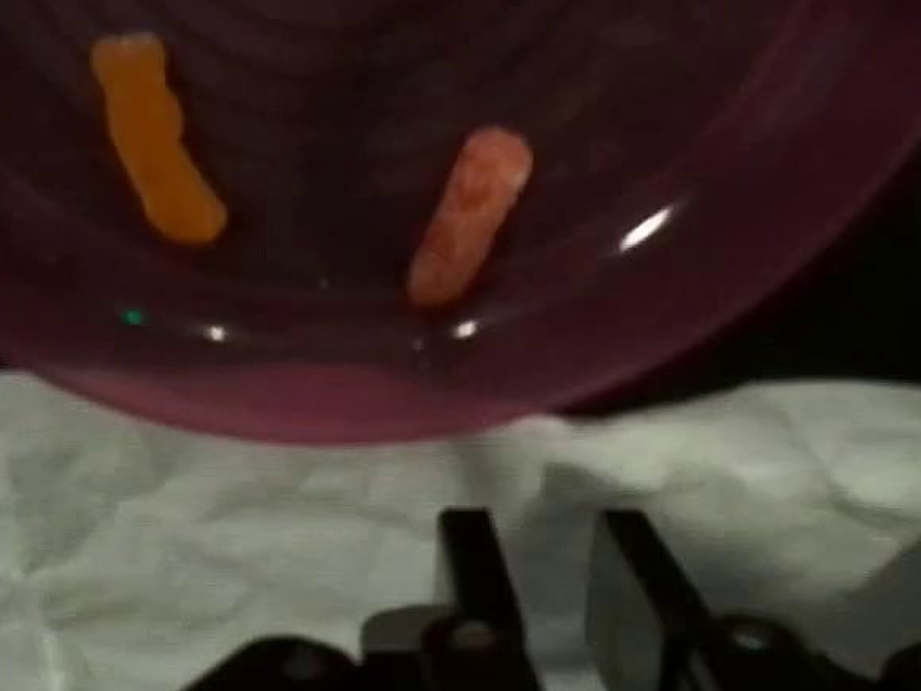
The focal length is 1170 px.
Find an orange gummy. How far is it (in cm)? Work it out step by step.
Pixel: (131, 56)
Edge pixels: (116, 36), (196, 245)
Apparent size = √((196 - 116)² + (245 - 36)²) = 224 px
Real size ≈ 3.4 cm
Distance = focal length × real size / apparent size = 1170 × 3.4 / 224 = 17.8 cm
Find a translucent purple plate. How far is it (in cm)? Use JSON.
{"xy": [723, 40], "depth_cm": 17.6}
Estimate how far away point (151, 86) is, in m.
0.178
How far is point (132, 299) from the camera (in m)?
0.200
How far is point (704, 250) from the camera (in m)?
0.187
